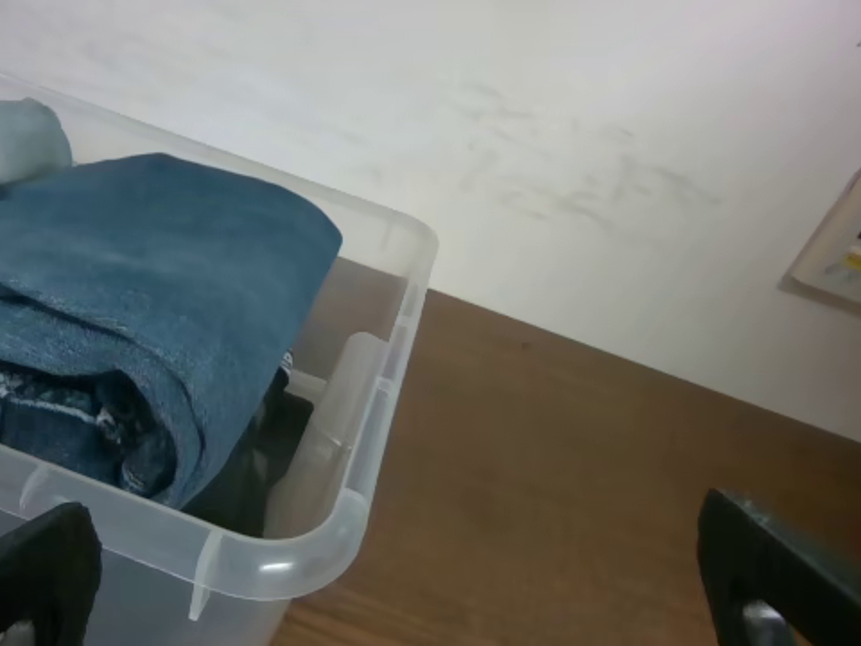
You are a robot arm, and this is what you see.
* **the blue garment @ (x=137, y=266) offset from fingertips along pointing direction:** 13.8 centimeters.
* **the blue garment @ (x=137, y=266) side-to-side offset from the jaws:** Left by 9.1 centimeters.
